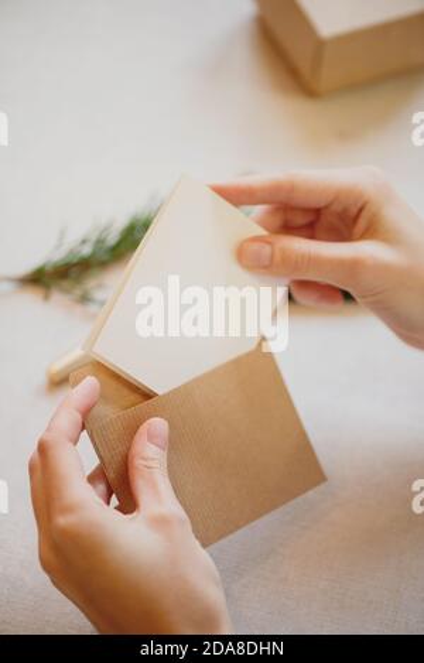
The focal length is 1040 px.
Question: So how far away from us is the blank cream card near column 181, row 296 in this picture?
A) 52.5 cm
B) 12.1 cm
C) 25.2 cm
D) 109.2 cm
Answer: A

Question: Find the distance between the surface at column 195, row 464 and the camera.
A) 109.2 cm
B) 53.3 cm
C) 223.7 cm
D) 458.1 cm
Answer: B

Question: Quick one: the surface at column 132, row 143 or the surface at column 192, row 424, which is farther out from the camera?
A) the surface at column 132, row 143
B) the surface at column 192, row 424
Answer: A

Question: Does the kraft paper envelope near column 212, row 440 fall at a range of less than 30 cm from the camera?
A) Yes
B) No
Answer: B

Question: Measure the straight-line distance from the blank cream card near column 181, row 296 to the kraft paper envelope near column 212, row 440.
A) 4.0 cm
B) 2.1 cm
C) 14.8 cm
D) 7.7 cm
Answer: D

